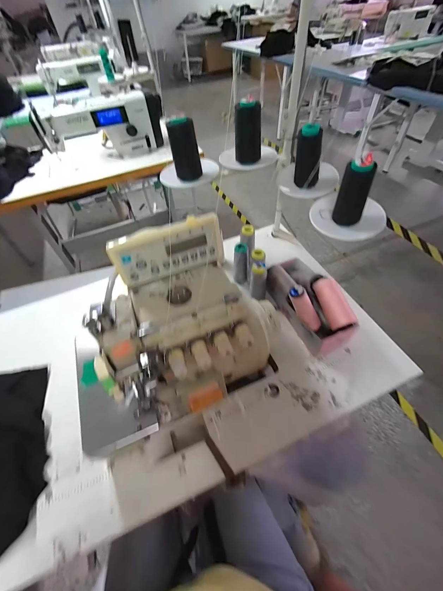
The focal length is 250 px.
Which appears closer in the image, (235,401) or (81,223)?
(235,401)

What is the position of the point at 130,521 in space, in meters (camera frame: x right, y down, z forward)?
(-0.139, 0.345, 0.386)

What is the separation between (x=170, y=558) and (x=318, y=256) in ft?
5.43

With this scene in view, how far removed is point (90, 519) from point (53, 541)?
54 mm

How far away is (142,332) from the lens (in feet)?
1.08

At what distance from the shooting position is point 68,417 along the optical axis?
48.3cm

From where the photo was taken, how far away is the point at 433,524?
0.95 metres

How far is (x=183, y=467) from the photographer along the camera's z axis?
42.0 cm

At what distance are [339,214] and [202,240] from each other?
0.834 feet

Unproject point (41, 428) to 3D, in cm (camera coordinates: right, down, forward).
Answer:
(-33.2, 24.5, 46.4)

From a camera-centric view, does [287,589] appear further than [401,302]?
No

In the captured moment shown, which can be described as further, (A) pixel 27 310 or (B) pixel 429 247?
(B) pixel 429 247

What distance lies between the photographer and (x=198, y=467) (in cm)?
41.9

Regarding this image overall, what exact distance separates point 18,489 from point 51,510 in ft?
0.23

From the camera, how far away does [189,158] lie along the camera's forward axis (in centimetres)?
50.4

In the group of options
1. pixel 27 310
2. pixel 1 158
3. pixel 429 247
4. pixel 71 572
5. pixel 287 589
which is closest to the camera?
pixel 287 589

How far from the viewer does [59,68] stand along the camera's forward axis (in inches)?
75.21

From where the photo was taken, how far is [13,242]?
5.887 ft

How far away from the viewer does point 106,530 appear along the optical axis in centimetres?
37.8

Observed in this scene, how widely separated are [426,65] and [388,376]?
7.774 feet

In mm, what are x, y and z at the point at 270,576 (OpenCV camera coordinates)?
(82, 466, 420)

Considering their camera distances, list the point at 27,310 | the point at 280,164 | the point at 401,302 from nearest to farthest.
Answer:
1. the point at 280,164
2. the point at 27,310
3. the point at 401,302

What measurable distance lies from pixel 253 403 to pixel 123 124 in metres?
1.32
